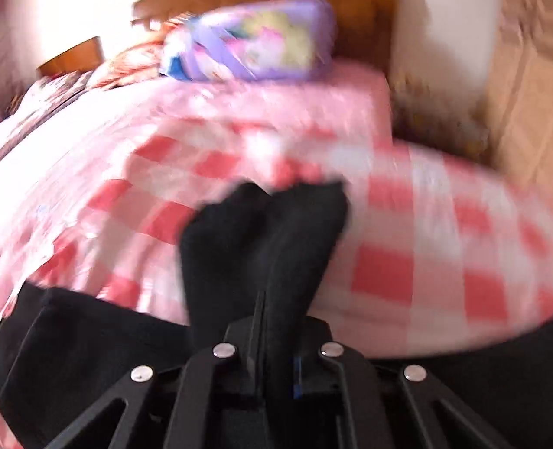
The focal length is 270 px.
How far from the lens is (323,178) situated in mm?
322

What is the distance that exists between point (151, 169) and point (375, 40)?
1396 millimetres

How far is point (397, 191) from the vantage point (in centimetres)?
30.4

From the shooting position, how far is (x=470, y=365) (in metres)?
0.146

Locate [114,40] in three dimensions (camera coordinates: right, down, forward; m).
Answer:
(-1.389, -1.597, 1.559)

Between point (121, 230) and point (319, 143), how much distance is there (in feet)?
0.960

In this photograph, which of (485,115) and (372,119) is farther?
(485,115)

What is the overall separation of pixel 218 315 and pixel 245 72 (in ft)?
3.214

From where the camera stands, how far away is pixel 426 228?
263 millimetres

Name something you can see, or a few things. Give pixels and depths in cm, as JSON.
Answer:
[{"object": "checked bed", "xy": [390, 269], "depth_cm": 23.2}, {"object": "black pants", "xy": [264, 230], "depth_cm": 24.5}]

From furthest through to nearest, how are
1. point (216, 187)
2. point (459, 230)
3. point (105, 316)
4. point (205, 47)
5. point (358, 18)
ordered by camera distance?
point (358, 18) → point (205, 47) → point (216, 187) → point (459, 230) → point (105, 316)

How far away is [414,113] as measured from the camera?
3.579 ft

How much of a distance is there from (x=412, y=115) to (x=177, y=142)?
1.150m

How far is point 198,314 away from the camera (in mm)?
183

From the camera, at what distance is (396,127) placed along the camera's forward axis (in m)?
1.169

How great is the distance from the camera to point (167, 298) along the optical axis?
0.224 m

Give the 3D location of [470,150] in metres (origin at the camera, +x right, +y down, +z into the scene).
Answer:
(0.973, -0.385, 1.054)

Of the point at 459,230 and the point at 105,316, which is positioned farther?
the point at 459,230
